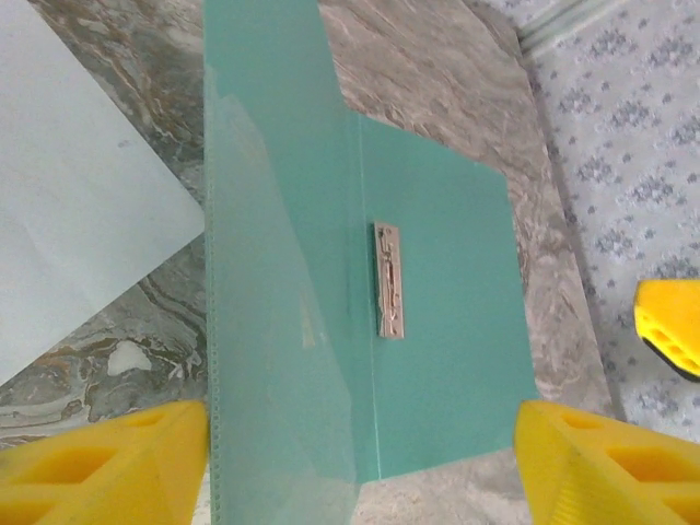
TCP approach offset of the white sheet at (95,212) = 15.6 cm.
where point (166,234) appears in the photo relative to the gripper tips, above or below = Above.
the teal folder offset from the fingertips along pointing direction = 21.5 cm.
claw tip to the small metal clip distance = 25.8 cm.
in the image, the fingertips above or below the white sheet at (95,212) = Below.
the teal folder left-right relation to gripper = Right.
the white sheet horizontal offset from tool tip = Left by 14.8 cm.
